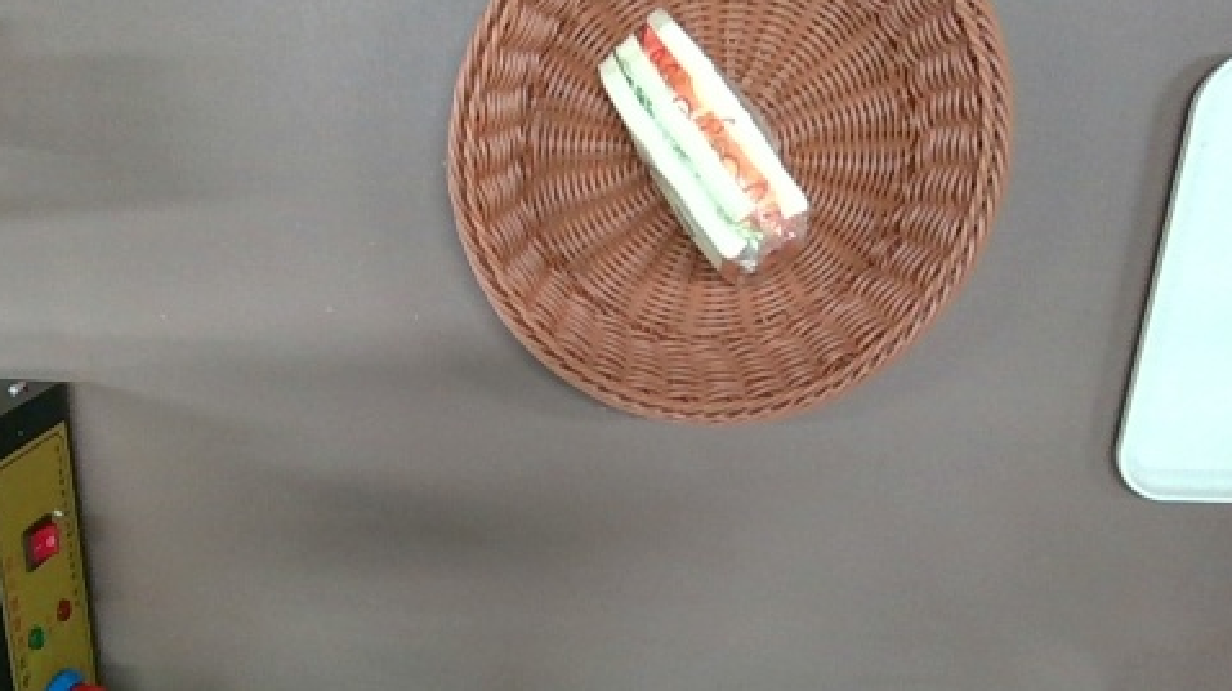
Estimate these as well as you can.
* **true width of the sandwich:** 5.4cm
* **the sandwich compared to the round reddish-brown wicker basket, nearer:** The sandwich
